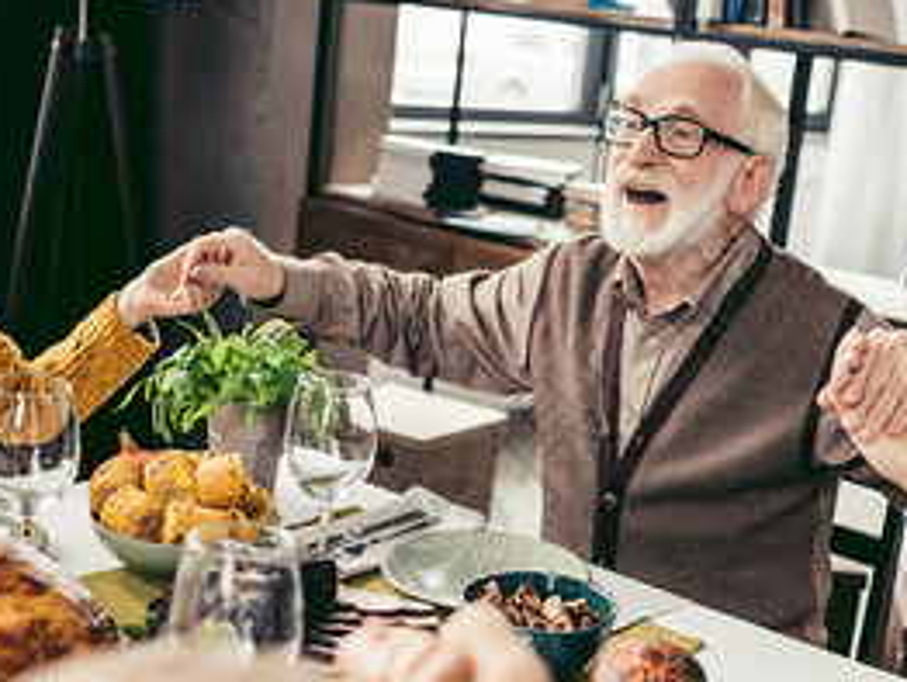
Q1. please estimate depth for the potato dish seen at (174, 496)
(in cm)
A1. about 216cm

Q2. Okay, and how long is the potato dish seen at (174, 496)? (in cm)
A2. about 17cm

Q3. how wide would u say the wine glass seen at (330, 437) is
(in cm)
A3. about 9cm

